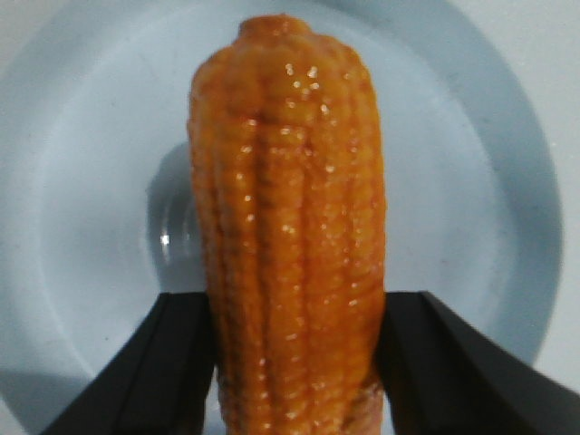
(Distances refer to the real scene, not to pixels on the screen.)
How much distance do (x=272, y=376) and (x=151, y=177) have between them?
8.1cm

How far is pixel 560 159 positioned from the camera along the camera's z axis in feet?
0.53

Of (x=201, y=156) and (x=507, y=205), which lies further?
(x=507, y=205)

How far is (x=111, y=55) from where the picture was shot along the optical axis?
0.14 meters

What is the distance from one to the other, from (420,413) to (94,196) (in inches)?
4.60

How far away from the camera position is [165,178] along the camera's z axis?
148mm

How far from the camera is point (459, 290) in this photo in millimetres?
161

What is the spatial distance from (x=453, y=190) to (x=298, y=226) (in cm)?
9.0

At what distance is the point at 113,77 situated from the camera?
0.475 ft

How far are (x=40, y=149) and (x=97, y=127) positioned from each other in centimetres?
1.8

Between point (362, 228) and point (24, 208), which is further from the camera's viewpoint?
point (24, 208)

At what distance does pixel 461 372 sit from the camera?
83 millimetres

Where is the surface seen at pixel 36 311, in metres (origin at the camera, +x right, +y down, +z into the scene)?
(-0.079, 0.033, 0.143)

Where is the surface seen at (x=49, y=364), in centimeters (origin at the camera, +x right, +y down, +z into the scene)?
(-7.6, 5.1, 14.4)

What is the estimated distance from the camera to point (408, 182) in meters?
0.16

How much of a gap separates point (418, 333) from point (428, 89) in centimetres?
9.4

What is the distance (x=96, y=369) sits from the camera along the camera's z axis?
5.82 inches

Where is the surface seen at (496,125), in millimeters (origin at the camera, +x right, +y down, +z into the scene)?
(74, -29, 158)

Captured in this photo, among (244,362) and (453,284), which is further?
(453,284)

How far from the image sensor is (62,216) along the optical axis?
0.14 metres

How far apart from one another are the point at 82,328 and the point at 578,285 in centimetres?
17.5
